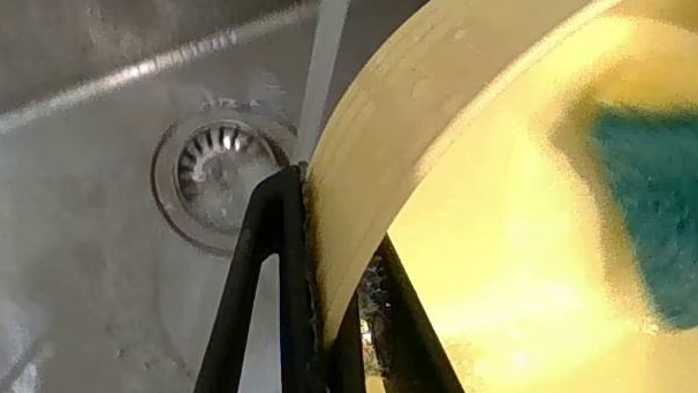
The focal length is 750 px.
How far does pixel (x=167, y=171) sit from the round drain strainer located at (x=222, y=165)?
around 39 mm
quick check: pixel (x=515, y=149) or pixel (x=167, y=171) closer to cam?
pixel (x=515, y=149)
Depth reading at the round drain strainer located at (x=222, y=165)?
around 525 mm
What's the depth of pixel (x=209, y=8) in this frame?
around 530 mm
